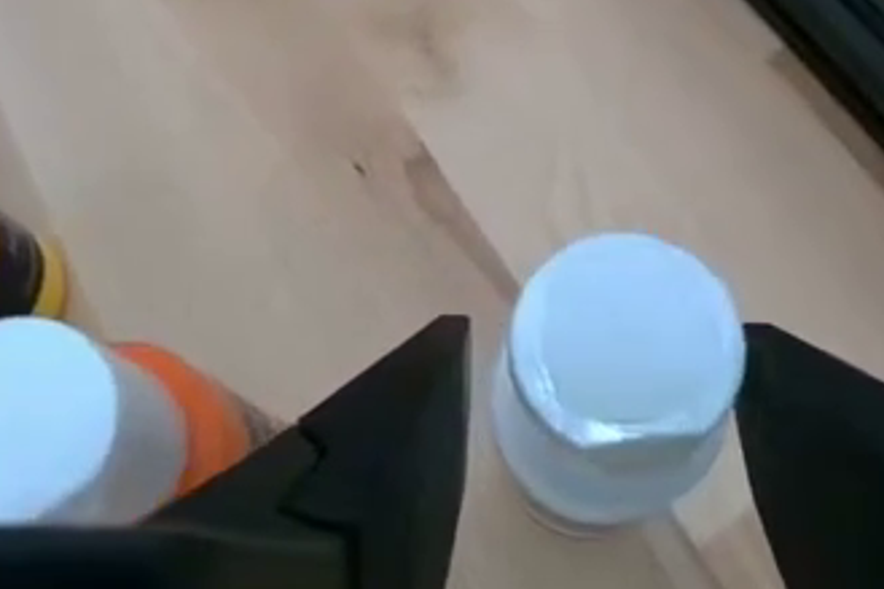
### If I crop a thin strip at a time from the left side, which of the tiny white-capped bottle located at (624, 364) or the orange bottle located at (71, 423) stays in the picture longer?
The tiny white-capped bottle

### Hand placement for shoving the orange bottle located at (71, 423) away from the gripper: left or right side of it, from the camera's view?
Right

